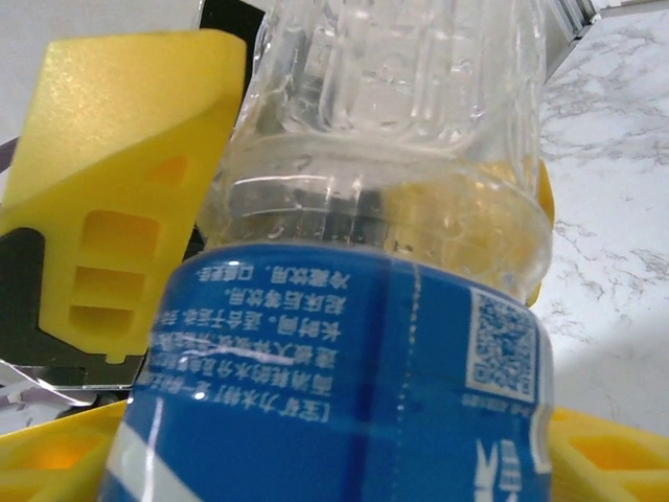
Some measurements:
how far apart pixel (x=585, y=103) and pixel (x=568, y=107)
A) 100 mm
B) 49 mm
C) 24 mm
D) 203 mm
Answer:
C
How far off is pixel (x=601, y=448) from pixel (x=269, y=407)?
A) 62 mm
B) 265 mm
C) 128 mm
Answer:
A
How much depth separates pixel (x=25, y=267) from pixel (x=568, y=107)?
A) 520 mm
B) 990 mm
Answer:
A
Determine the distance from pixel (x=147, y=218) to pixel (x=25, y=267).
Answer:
20 mm.
